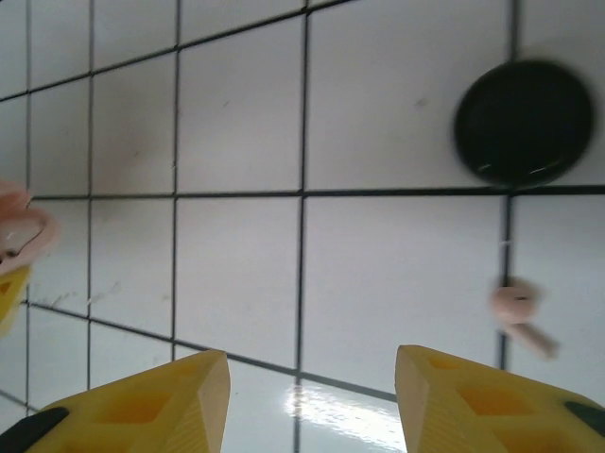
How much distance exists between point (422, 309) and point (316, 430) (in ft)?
0.302

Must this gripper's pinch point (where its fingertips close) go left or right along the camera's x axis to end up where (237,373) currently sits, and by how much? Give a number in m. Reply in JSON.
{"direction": "left", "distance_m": 0.042}

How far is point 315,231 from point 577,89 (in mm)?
125

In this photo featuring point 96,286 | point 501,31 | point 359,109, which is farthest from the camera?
point 96,286

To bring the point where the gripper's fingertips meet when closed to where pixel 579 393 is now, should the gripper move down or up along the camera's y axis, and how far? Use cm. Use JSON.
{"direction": "down", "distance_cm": 3.0}

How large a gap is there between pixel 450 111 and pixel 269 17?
0.394ft

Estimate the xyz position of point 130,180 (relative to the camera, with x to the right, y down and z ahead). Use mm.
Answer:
(-128, -37, 277)

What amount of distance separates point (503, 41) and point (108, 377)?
1.113 feet

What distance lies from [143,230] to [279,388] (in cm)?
14.8

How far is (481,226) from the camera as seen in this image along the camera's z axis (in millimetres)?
162

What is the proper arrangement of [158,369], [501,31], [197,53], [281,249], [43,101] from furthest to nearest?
1. [43,101]
2. [197,53]
3. [281,249]
4. [501,31]
5. [158,369]

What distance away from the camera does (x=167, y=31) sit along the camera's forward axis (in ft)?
0.841

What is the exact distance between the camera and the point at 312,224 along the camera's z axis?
20.3cm

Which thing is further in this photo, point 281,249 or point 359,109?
point 281,249

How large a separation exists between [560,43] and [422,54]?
0.054m

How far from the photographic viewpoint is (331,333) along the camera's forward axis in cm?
19.8

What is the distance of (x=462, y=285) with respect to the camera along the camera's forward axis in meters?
0.166

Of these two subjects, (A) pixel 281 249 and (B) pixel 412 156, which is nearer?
(B) pixel 412 156

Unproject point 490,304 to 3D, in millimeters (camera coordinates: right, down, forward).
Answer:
(81, 32, 160)

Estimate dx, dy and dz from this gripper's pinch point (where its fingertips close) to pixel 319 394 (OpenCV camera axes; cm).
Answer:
(0.8, 5.5, 10.9)

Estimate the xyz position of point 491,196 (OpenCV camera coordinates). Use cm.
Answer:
(8.1, -1.4, 16.0)

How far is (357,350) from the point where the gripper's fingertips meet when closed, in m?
0.104

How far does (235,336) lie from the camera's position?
0.229 m

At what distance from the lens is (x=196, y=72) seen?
9.58 inches

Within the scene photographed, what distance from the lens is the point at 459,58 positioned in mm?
165

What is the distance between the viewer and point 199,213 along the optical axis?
24.3 cm

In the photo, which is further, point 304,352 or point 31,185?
point 31,185
